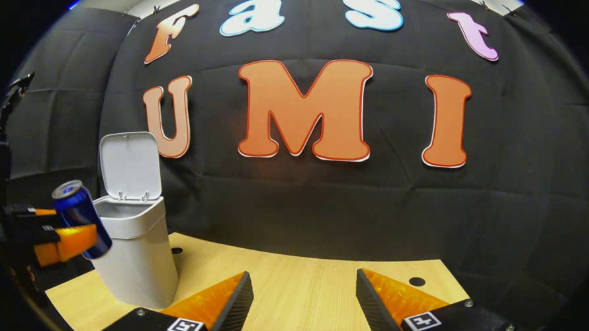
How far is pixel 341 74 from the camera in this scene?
0.479 m

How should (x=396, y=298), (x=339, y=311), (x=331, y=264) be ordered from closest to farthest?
(x=396, y=298), (x=339, y=311), (x=331, y=264)

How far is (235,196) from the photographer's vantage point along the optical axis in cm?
61.0

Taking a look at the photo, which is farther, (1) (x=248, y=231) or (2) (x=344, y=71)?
(1) (x=248, y=231)

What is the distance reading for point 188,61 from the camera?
57.1 cm

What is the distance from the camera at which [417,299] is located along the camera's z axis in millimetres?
78

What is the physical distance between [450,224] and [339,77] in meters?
0.570

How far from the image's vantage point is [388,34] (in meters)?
0.436

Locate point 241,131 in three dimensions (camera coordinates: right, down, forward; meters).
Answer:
(-0.147, -0.109, 0.565)

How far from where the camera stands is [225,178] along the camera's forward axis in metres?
0.606

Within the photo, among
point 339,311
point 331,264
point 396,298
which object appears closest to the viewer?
point 396,298

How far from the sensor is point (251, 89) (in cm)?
53.3

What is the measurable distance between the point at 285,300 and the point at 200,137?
22.36 inches

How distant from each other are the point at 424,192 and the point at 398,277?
0.289 meters

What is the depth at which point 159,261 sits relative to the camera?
0.345 meters

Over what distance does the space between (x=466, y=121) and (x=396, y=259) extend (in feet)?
1.684

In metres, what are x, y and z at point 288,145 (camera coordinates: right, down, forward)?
(-0.016, -0.057, 0.539)

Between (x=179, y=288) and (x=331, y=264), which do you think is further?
(x=331, y=264)

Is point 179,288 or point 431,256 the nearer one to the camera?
point 179,288

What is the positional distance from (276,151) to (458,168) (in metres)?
0.507

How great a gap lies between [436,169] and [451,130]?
12.8cm

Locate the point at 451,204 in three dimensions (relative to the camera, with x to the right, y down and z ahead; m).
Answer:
(0.450, 0.115, 0.474)

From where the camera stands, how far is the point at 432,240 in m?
0.507
